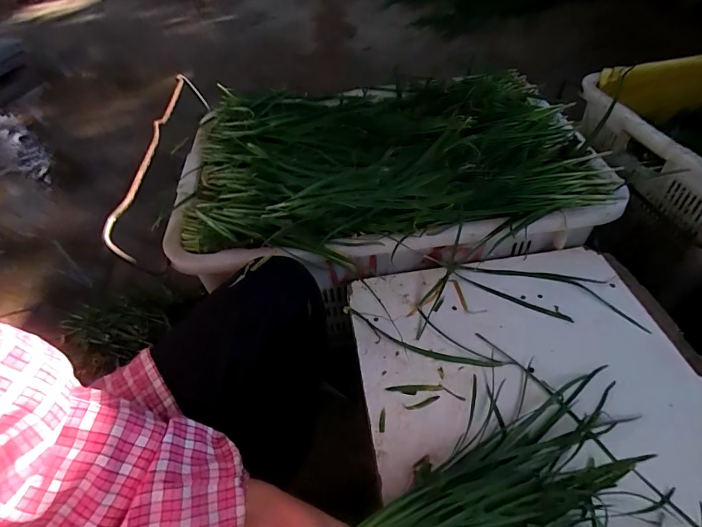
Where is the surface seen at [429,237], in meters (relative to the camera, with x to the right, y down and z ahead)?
(0.104, -0.035, 0.532)

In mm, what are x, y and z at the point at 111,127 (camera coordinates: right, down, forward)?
(-885, -501, 1494)

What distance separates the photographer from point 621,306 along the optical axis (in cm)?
52.6

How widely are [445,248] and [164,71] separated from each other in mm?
1591

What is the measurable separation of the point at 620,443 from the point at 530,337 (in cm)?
13.8

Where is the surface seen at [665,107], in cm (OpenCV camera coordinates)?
(67.6, -33.5, 86.8)

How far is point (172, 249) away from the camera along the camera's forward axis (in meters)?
0.559

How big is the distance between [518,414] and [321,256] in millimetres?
296

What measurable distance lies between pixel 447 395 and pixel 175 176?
1067 mm

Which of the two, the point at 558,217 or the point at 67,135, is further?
the point at 67,135

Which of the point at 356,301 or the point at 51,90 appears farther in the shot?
the point at 51,90

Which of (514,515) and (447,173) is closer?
(514,515)

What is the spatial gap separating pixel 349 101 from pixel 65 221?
2.846ft

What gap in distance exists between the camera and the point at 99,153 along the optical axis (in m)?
1.345

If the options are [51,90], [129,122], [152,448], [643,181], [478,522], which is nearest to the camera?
[152,448]

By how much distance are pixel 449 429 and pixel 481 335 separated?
0.426 ft

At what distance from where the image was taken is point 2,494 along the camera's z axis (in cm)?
24.0

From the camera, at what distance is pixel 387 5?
199.3cm

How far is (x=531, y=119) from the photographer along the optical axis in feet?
2.122

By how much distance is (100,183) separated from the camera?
118.7 centimetres

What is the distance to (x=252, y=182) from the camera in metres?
0.577

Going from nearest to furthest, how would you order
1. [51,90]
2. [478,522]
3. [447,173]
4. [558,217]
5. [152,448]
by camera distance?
[152,448] < [478,522] < [558,217] < [447,173] < [51,90]

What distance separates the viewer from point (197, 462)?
0.994 feet
